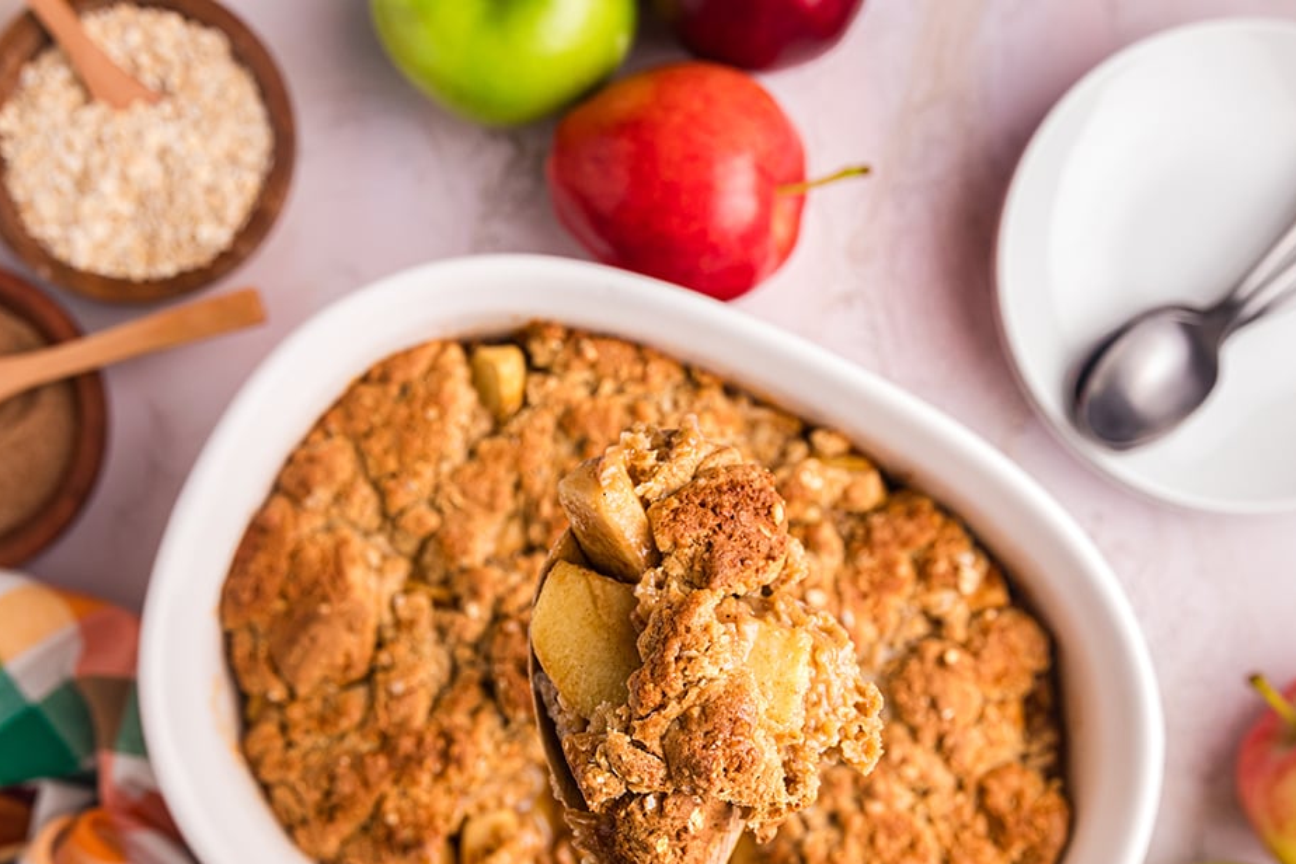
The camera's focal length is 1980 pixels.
[request] To pick up the red apple at x=683, y=177, how wide is it across?
a) 4.6 cm
b) 7.2 cm
[reply] b) 7.2 cm
[request] Camera distance of the metal spoon at x=1195, y=337?
a) 88.6 cm
b) 58.9 cm
c) 39.1 cm
d) 133.3 cm
[reply] b) 58.9 cm
[request] how far away is the red apple at x=683, y=177 from the white ceramic bowl at x=1197, y=230
a) 31.6 cm
b) 16.5 cm
c) 8.6 cm
d) 60.7 cm
[reply] b) 16.5 cm
[request] Depth estimate for the white ceramic bowl at x=1197, y=230, please.
a) 30.2 cm
b) 120.5 cm
c) 60.4 cm
[reply] c) 60.4 cm
